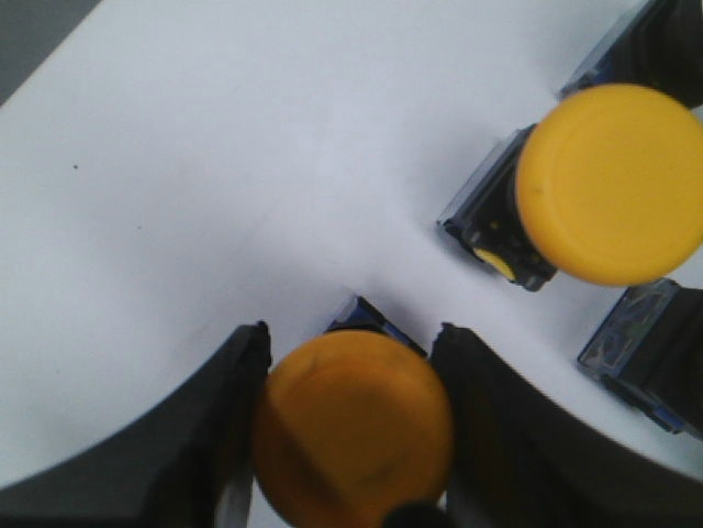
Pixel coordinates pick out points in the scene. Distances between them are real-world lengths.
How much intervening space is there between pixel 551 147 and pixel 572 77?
0.287 ft

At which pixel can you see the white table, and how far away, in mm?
(199, 210), 173 mm

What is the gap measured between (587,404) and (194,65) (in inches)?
6.61

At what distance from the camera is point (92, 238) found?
0.17m

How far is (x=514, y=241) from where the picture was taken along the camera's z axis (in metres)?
0.14

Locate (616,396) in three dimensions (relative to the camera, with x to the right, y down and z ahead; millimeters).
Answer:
(87, 51, 178)

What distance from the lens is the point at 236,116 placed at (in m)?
0.17

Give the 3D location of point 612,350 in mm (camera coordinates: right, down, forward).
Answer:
(78, 33, 164)

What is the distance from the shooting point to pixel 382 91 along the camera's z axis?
176mm

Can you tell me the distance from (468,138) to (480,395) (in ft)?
0.34

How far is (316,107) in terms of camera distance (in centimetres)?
17.5

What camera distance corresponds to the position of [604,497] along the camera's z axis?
61 millimetres

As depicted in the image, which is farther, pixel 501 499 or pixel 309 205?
pixel 309 205

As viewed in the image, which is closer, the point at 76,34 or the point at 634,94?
the point at 634,94

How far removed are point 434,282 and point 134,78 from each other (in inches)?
4.57

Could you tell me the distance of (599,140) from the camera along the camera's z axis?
10.1cm

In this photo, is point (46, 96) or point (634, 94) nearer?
point (634, 94)

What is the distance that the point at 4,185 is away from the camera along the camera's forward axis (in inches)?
6.71
